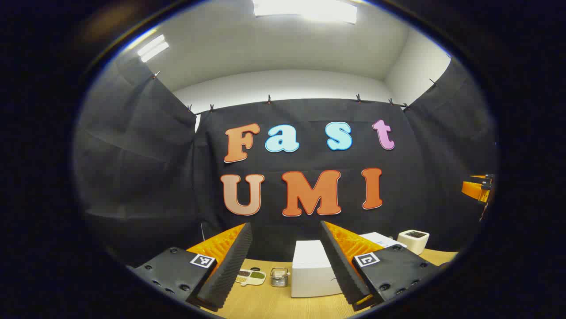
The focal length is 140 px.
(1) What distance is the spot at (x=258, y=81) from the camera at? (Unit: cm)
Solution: about 185.8 cm
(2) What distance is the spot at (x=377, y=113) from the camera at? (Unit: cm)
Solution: about 90.9 cm
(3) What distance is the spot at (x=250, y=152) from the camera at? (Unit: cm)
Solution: about 94.5 cm
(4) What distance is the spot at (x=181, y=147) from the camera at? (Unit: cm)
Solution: about 87.2 cm
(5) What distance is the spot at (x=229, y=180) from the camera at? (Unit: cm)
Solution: about 89.8 cm
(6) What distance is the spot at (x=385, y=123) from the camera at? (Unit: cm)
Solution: about 85.9 cm
